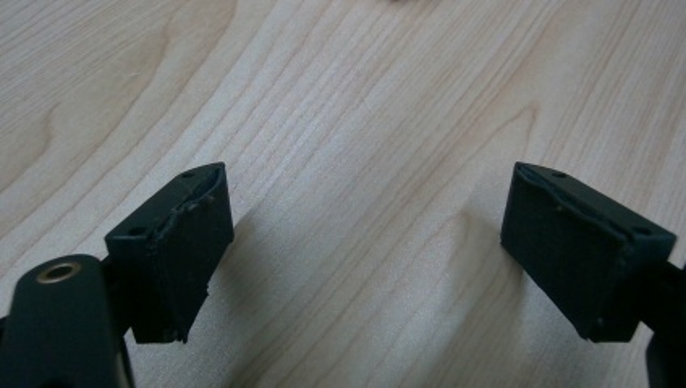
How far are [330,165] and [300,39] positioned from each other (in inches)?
2.19

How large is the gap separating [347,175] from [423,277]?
0.037 metres

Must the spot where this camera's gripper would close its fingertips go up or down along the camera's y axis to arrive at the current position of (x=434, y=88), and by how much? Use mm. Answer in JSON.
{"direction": "up", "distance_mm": 43}

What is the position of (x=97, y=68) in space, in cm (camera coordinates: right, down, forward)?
(-8.8, -4.5, 12.5)

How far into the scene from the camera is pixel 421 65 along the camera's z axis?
0.415ft

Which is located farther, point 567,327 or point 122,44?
point 122,44

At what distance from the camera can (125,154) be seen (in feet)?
0.363

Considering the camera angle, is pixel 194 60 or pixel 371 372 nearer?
pixel 371 372

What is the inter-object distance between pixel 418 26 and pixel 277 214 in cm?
9.1

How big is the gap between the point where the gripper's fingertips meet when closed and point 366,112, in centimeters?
3.4

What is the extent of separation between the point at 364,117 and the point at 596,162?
75mm

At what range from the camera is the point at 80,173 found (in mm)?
108

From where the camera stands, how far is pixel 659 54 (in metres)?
0.129

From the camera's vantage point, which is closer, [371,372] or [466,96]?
[371,372]

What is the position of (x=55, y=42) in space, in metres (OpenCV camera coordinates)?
(-0.107, -0.057, 0.130)

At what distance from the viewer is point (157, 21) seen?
13.6 centimetres

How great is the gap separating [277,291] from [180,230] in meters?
0.036

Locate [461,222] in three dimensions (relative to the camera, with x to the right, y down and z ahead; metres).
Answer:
(0.035, 0.008, 0.102)

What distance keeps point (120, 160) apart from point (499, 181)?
0.118m

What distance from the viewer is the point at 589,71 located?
12.6cm

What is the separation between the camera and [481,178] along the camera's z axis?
0.353 ft

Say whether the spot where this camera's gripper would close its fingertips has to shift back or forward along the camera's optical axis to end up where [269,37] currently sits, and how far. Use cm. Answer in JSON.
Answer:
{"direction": "forward", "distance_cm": 2.0}

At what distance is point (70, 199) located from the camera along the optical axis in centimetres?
10.4

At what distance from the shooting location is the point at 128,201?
104mm

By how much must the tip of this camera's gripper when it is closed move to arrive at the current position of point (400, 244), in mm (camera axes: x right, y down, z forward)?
(6, 8, -14)
